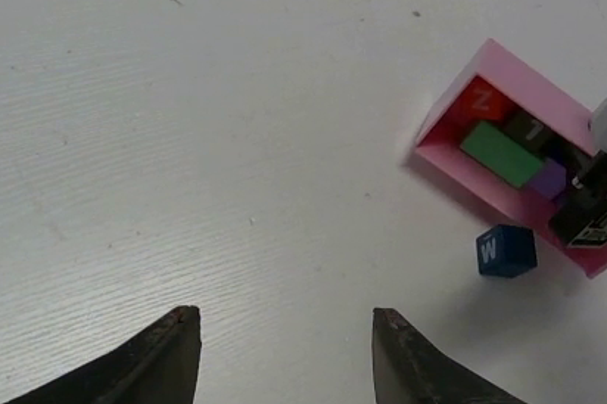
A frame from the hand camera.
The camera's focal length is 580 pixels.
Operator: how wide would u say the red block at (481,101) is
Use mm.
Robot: 30
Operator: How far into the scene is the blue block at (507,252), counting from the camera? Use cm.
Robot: 40.5
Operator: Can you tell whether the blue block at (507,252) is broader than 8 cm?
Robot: No.
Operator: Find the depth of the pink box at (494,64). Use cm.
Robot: 39.6
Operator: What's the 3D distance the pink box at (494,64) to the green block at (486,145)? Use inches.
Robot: 2.4
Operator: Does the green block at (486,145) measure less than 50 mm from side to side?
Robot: Yes.
